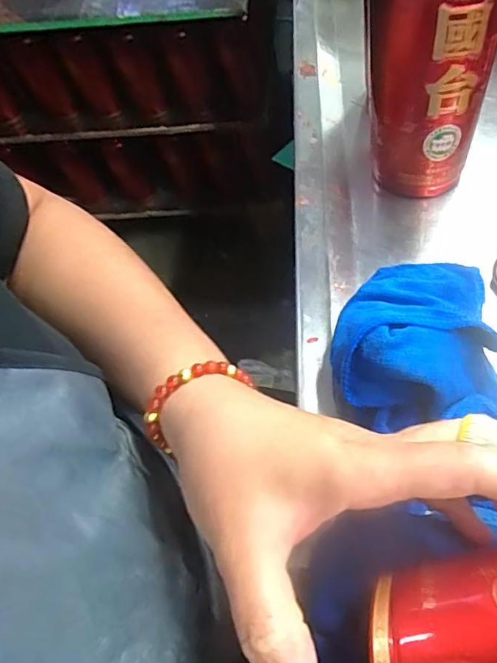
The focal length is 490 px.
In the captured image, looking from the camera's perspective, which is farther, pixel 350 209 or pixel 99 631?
pixel 350 209

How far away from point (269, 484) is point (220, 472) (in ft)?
0.07

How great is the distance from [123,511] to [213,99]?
3.540ft

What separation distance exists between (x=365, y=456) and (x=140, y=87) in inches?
42.36

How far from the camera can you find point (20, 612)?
6.94 inches

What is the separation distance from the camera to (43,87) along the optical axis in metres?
1.12

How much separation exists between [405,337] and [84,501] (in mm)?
164

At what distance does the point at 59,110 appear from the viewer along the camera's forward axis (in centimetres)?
115.1

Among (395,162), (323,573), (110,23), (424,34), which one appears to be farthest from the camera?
(110,23)

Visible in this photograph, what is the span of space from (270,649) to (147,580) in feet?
0.22

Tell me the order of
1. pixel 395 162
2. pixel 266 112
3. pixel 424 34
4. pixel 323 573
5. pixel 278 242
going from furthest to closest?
1. pixel 278 242
2. pixel 266 112
3. pixel 395 162
4. pixel 424 34
5. pixel 323 573

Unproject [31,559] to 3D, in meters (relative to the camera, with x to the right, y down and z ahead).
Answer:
(-0.067, 0.077, 0.180)

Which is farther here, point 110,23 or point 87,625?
point 110,23

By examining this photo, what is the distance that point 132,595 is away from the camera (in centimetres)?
20.1

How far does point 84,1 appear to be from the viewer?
0.98 meters

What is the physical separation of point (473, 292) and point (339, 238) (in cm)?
11.2

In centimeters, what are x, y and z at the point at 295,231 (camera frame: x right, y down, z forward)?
(4.3, -7.4, 38.2)

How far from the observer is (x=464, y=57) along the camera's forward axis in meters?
0.28

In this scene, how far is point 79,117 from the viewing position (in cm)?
115.4

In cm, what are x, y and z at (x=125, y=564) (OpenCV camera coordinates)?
(-4.3, 9.0, 20.0)

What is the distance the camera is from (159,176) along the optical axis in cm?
123.2

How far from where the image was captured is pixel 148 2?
951mm

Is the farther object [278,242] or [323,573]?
[278,242]
